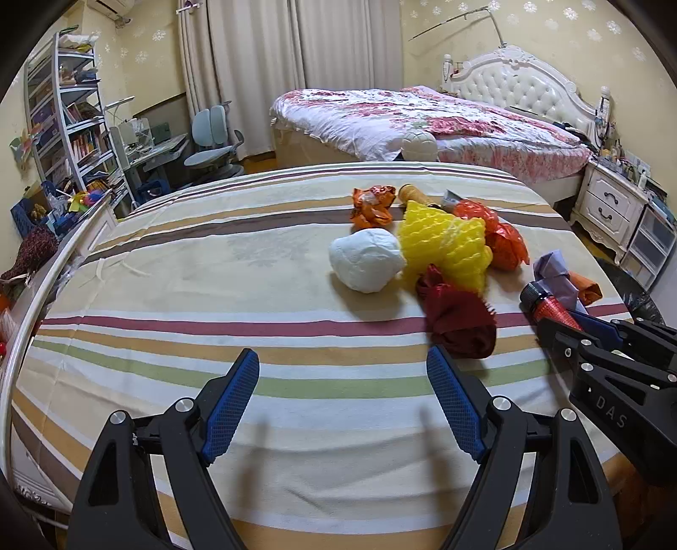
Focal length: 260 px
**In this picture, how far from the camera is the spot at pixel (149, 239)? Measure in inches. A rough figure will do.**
11in

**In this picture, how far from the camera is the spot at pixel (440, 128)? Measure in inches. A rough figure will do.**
25in

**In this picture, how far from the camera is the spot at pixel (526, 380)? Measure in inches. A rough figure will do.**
5in

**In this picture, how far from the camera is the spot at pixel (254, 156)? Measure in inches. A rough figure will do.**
99in

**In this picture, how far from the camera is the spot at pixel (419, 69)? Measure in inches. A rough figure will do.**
94in

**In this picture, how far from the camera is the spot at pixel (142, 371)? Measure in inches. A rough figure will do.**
6in

